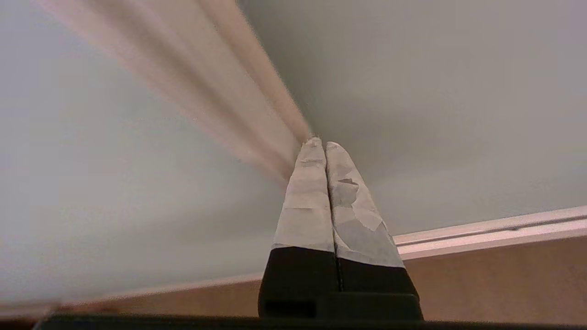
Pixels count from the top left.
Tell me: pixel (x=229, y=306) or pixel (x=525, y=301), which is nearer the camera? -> Going with pixel (x=525, y=301).
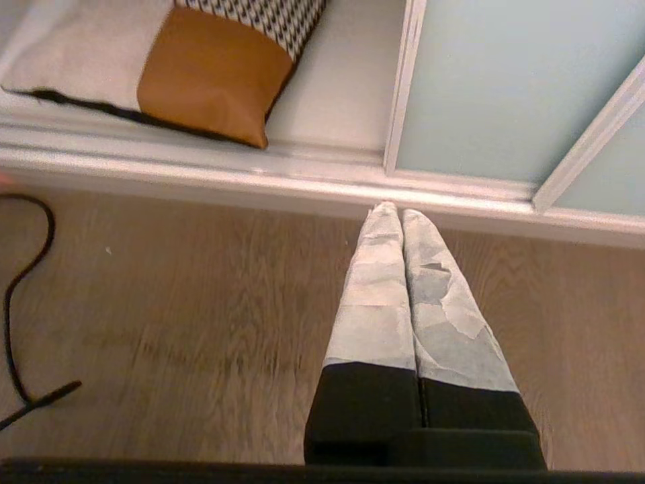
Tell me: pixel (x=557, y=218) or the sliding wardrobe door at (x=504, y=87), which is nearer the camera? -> Going with the sliding wardrobe door at (x=504, y=87).
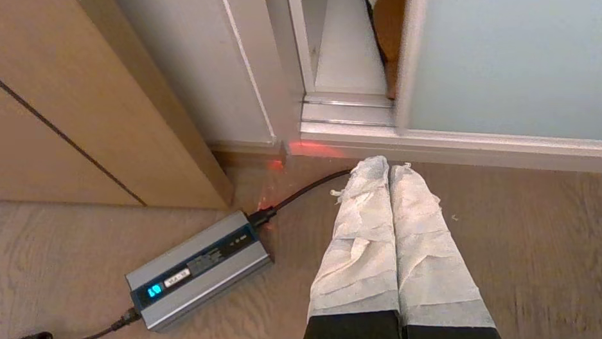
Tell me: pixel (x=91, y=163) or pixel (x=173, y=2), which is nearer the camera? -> Going with pixel (x=173, y=2).
